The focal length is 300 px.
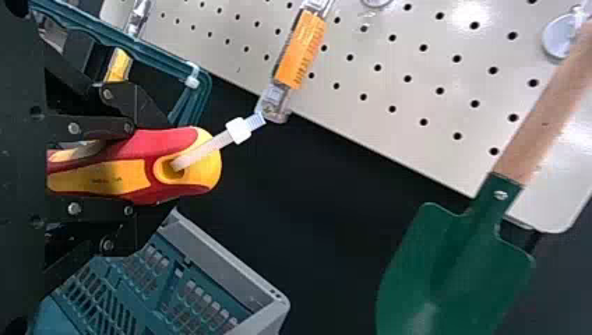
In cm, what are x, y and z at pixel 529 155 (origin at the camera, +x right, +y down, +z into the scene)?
(12.0, -0.6, 15.8)

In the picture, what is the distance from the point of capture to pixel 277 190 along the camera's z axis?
1.098 feet

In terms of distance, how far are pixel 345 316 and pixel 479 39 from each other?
280 mm

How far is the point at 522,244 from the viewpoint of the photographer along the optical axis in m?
0.245

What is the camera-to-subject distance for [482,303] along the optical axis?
0.167 meters

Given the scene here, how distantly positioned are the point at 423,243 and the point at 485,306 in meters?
0.045

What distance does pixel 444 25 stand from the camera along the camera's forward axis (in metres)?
0.258

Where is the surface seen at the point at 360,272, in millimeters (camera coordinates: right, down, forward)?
(59, 105, 297)

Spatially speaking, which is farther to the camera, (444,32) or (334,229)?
(334,229)

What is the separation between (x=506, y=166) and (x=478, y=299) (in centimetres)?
7.5

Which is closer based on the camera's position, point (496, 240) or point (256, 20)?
point (496, 240)

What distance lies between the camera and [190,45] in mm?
369

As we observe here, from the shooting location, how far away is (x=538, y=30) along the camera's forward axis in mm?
231

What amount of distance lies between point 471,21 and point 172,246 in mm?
316

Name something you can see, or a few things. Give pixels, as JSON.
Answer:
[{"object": "white plastic tie", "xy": [239, 130]}]

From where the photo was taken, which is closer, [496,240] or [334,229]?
[496,240]

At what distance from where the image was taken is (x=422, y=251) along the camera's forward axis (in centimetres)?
18.0

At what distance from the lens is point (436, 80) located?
259 millimetres
